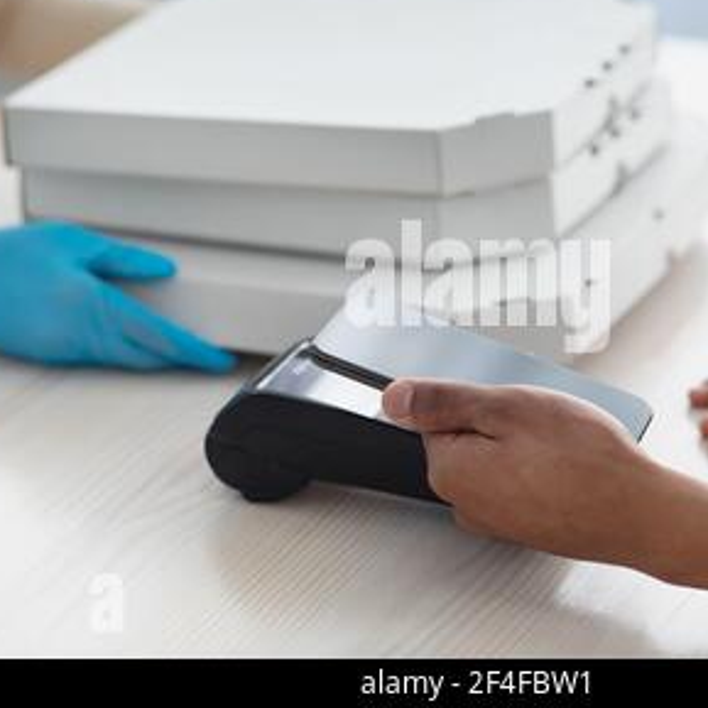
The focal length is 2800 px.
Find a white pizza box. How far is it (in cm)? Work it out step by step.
Position in the image: (341, 86)
Endpoints: (3, 111), (650, 67)
Size in pixels = √((650 - 3)² + (111 - 67)²) = 648 px
Physical size ≈ 38.2 cm
Distance = focal length × physical size / size in pixels = 2800 × 38.2 / 648 = 165.1 cm
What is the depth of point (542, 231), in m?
1.616
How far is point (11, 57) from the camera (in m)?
2.049
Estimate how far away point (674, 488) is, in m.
1.384
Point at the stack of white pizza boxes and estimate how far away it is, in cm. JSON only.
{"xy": [373, 155], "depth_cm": 158.1}
